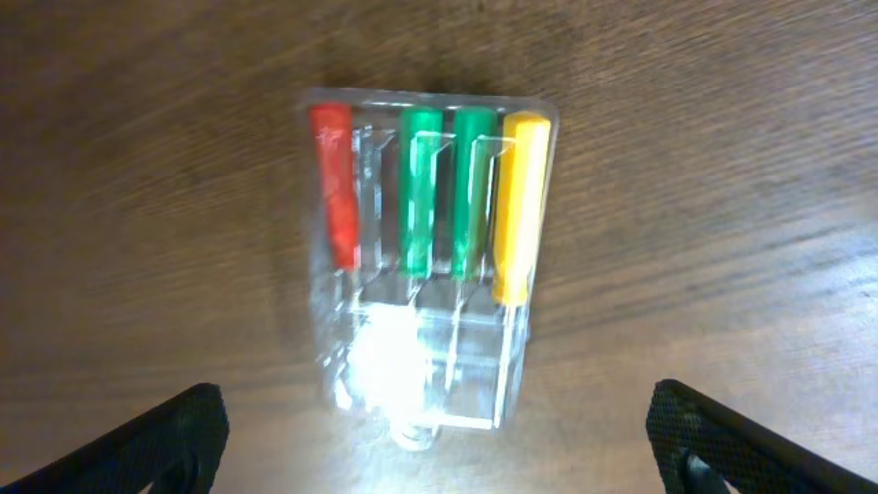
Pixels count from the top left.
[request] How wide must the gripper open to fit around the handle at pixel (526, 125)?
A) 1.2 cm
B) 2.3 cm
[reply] A
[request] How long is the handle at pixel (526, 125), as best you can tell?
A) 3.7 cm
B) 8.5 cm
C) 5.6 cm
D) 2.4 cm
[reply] C
